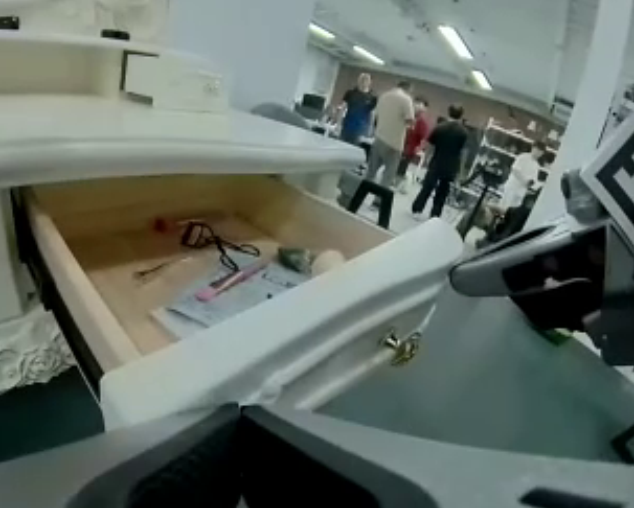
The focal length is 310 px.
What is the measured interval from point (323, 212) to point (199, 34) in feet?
1.715

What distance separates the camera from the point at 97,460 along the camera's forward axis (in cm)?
5.7

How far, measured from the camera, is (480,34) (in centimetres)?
372.4

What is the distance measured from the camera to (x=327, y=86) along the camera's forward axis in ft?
18.368

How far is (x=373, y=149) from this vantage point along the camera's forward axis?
400.3cm

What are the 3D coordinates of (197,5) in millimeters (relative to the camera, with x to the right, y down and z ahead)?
(-221, -532, 528)

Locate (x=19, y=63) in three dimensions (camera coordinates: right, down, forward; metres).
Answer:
(-0.403, -0.283, 0.278)

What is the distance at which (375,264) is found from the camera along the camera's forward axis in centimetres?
19.9

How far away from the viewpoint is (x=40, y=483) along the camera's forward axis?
0.043m

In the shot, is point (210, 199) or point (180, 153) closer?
point (180, 153)

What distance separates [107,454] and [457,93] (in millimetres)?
6556

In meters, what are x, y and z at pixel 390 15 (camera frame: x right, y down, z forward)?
(1.163, -3.240, 3.842)

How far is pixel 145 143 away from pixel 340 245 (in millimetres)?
256

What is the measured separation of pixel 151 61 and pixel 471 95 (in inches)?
247.87

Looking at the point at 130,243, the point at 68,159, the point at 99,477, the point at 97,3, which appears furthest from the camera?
the point at 97,3

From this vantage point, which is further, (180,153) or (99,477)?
(180,153)

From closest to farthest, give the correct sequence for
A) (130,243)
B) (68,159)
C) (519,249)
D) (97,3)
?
(68,159), (519,249), (130,243), (97,3)

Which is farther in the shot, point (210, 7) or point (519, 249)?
point (210, 7)

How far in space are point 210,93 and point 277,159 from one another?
22.0cm

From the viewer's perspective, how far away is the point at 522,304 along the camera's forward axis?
0.767 ft

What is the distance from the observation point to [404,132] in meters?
3.841

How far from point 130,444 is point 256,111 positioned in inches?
34.36

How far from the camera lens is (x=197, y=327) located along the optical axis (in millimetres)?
242
